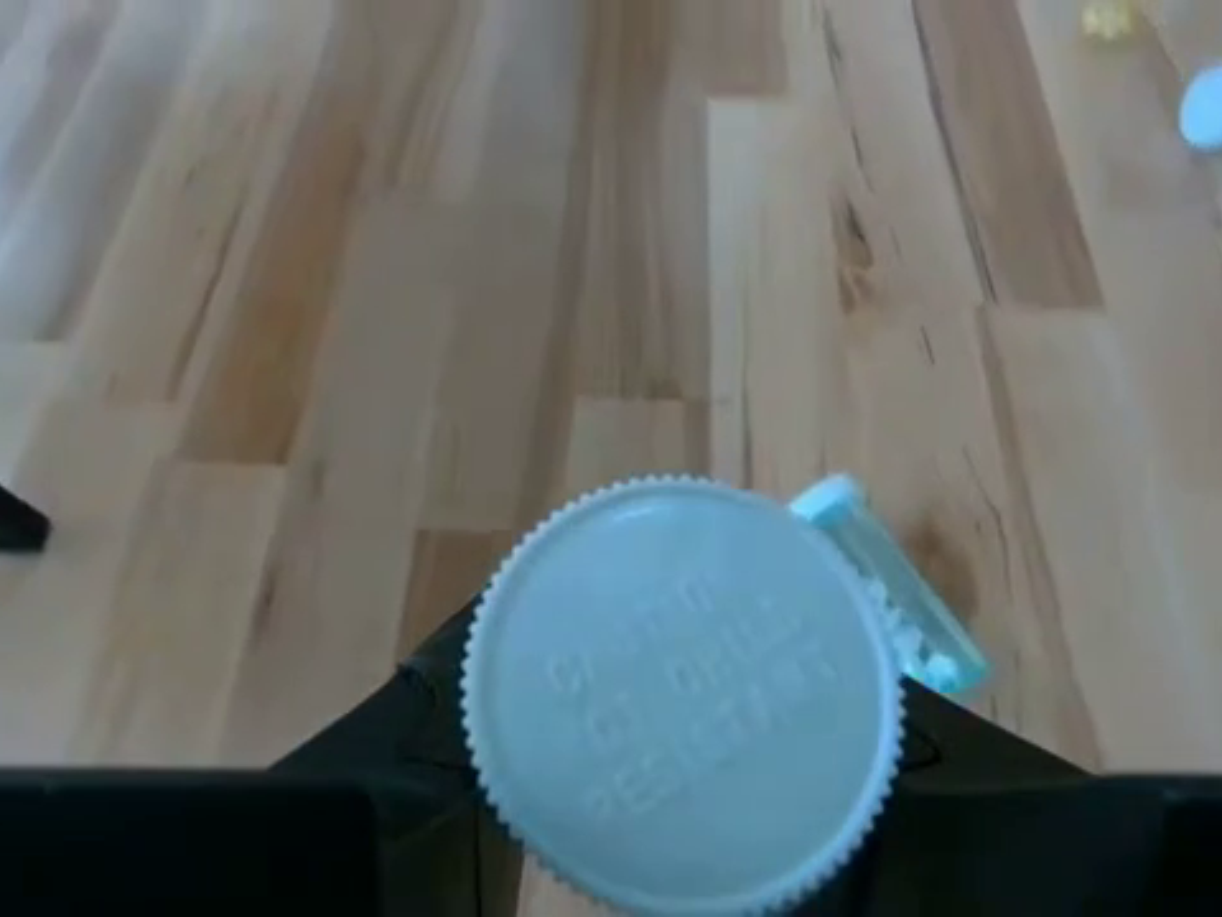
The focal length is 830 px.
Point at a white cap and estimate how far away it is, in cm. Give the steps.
Location: (686, 699)
Opposite edges: (464, 696), (899, 696)
Size in pixels = 899 - 464 = 435 px
Actual size: about 3.2 cm
Depth = focal length * actual size / size in pixels = 830 * 3.2 / 435 = 6.1 cm
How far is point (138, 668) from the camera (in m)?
0.231
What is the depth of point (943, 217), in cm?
29.4
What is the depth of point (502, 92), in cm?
33.5
